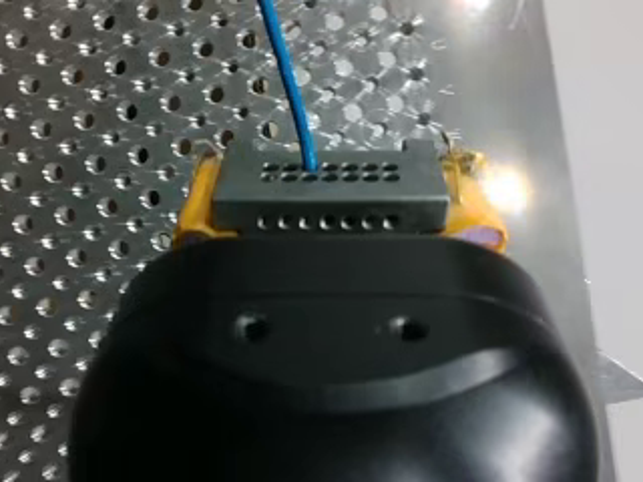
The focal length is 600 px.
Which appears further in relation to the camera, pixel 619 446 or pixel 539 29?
pixel 619 446

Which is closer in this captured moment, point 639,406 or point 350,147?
point 350,147

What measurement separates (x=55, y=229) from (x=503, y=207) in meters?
0.208

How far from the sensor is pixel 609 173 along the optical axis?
294 millimetres

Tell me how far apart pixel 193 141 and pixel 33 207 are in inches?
3.16

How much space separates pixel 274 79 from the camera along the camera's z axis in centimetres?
27.1

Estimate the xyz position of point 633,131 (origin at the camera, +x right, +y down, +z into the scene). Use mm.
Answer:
(149, -52, 292)

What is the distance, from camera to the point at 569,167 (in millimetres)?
291

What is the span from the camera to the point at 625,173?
0.966 ft

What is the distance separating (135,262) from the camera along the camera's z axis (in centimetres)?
28.1

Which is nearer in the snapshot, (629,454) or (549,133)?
(549,133)

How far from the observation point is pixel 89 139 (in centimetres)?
27.3

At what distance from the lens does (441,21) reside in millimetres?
273

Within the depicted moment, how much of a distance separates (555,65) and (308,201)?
21.5cm

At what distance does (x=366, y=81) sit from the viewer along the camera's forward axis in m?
0.275

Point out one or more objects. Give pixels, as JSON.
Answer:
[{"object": "connector", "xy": [326, 189]}]

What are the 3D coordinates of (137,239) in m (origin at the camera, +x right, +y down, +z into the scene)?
(-0.086, 0.000, 0.279)

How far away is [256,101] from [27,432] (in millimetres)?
194
